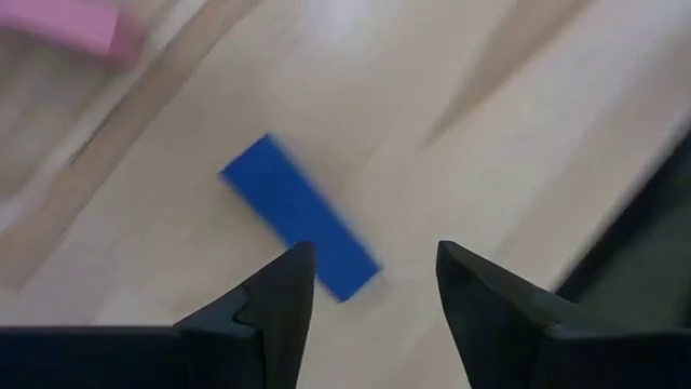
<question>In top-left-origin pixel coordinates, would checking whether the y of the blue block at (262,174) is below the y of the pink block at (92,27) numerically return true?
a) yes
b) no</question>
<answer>b</answer>
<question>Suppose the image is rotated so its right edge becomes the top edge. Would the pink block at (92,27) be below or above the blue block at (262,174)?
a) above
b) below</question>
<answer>b</answer>
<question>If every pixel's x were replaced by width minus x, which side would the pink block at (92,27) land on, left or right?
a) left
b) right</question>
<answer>b</answer>
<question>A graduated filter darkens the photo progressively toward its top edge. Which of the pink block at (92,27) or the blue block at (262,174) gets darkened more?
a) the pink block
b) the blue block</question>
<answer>a</answer>
